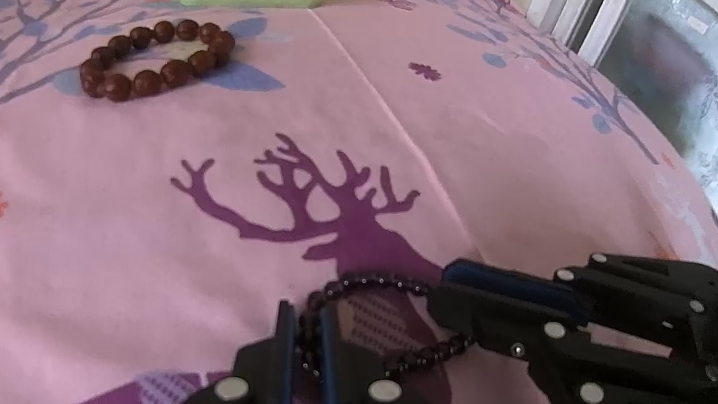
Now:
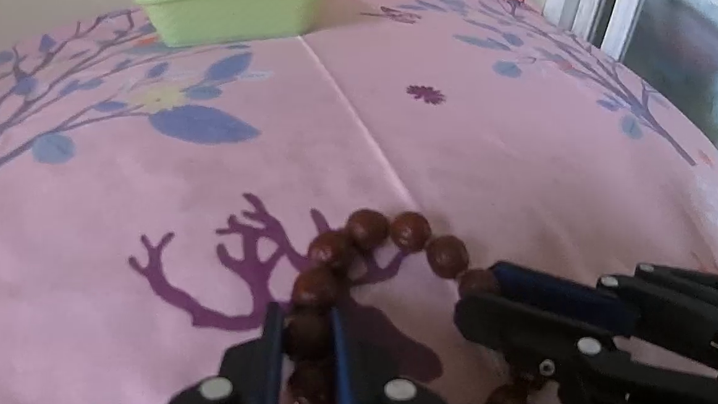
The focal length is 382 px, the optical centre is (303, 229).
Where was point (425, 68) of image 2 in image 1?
[423, 50]
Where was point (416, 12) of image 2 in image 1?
[411, 0]
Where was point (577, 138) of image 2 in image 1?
[554, 125]
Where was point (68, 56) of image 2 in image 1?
[78, 5]
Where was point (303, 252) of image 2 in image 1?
[334, 183]
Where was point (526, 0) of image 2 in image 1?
[512, 2]
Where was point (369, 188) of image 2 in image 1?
[386, 140]
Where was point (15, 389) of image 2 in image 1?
[48, 304]
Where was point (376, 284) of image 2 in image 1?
[396, 214]
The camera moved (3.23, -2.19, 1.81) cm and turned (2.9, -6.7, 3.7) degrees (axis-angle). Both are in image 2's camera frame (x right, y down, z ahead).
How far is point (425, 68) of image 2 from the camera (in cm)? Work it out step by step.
In image 1: (423, 50)
Lens distortion: too large to triangulate
Depth by eye ≈ 26.4 cm
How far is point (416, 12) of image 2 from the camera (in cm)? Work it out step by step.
In image 1: (411, 0)
Lens distortion: too large to triangulate
Depth by eye ≈ 38.2 cm
